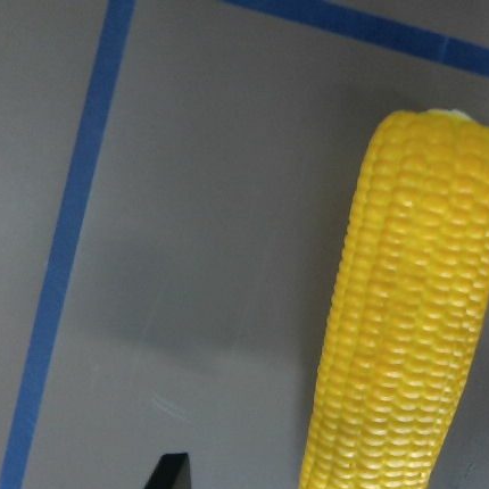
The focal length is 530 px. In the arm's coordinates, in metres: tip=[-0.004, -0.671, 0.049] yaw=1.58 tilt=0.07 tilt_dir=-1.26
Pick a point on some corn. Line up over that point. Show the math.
Corn: at (437, 182)
Where the gripper would land: (346, 456)
Offset right in the picture ≈ 0.026 m
Offset up in the picture ≈ 0.084 m
Picture right, in the arm's axes = (cos(yaw), sin(yaw)) = (cos(1.58), sin(1.58)) = (-0.009, 1.000)
Picture up, in the arm's axes = (-sin(yaw), cos(yaw)) = (-1.000, -0.009)
Move = offset right × picture right + offset up × picture up = 0.026 × (-0.009, 1.000) + 0.084 × (-1.000, -0.009) = (-0.084, 0.025) m
Goal = tip + move = (-0.004, -0.671) + (-0.084, 0.025) = (-0.088, -0.646) m
Distance to move = √((-0.084)² + 0.025²) = 0.088 m
Lined up already (within 0.02 m)? 0.088 ≥ 0.02, so no
